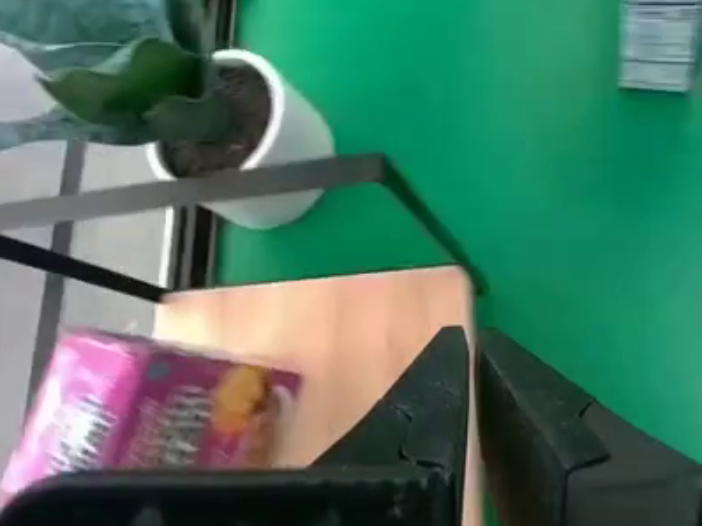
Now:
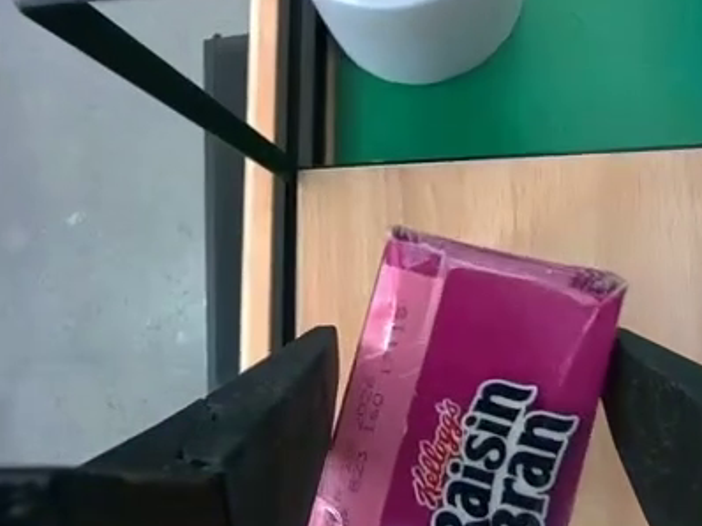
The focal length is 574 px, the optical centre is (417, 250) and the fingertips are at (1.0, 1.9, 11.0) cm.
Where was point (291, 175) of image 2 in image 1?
[157, 297]
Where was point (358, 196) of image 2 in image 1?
[196, 308]
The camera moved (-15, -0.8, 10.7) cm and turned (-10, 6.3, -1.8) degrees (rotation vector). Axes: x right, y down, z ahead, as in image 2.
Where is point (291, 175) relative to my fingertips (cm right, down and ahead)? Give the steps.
Same point in image 1: (157, 297)
Lens distortion: small
Corrected for the turn = (157, 297) rotated by (10, -6.3, 1.8) degrees = (76, 187)
Shift in x = 76 - 291 = -215 px
Pixels from centre = 76 - 417 = -341 px
Depth = (focal length × move right - pixels from centre × move ahead) / shift = (574 × (-15) - (-341) × 10.7) / (-215) = (-8610 - (-3648.7)) / (-215) = -4961.3 / (-215) = 23.1 cm
Right of the camera = (x - centre x) × depth / focal length = (291 - 417) × 23.1 / 574 = -5.1 cm
Down from the camera = (y - centre y) × depth / focal length = (175 - 250) × 23.1 / 574 = -3.0 cm
Offset = (right, down, depth) - fingertips = (-5.1, -3.0, 23.1) - (1.0, 1.9, 11.0) = (-6.1, -4.9, 12.1) cm
Between the fingers? no
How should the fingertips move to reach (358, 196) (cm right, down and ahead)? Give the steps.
Same point in image 1: (196, 308)
Lens distortion: small
Corrected for the turn = (196, 308) rotated by (10, -6.3, 1.8) degrees = (120, 199)
Shift in x = 120 - 358 = -238 px
Pixels from centre = 120 - 417 = -297 px
Depth = (focal length × move right - pixels from centre × move ahead) / shift = (574 × (-15) - (-297) × 10.7) / (-238) = (-8610 - (-3177.9)) / (-238) = -5432.1 / (-238) = 22.8 cm
Right of the camera = (x - centre x) × depth / focal length = (358 - 417) × 22.8 / 574 = -2.3 cm
Down from the camera = (y - centre y) × depth / focal length = (196 - 250) × 22.8 / 574 = -2.1 cm
Offset = (right, down, depth) - fingertips = (-2.3, -2.1, 22.8) - (1.0, 1.9, 11.0) = (-3.3, -4.0, 11.8) cm
Between the fingers? no
